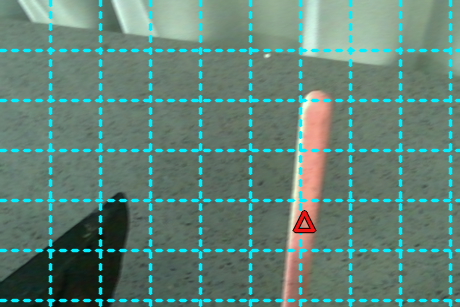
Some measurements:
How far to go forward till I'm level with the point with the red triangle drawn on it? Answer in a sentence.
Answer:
Only counting the approach direction, the point with the red triangle drawn on it is forward of the fingertip plane by 0.5 centimeters.
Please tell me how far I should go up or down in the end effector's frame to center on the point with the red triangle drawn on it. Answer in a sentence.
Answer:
To line the gripper up with the point with the red triangle drawn on it in its own frame, it must move 1.1 centimeters down.
